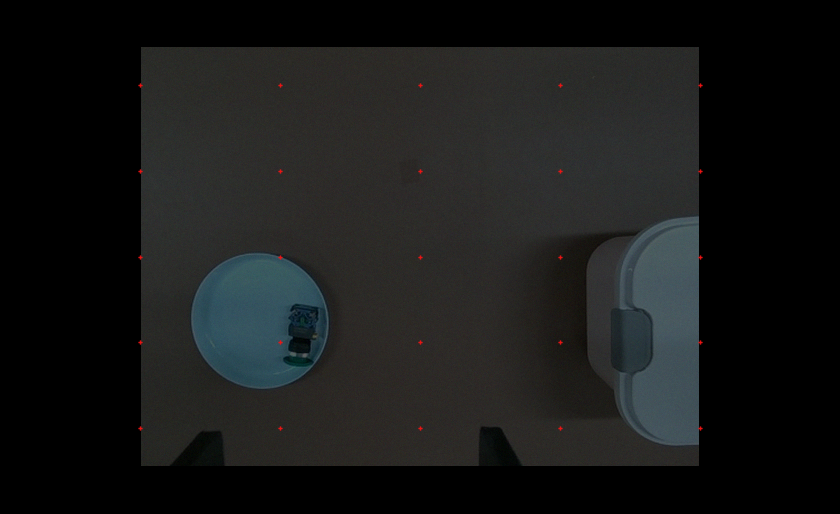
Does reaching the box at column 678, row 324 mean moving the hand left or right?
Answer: right
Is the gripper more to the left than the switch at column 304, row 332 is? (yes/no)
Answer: no
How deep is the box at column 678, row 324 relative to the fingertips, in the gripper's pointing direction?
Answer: ~10.4 inches
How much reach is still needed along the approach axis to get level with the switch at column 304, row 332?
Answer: ~15.6 inches
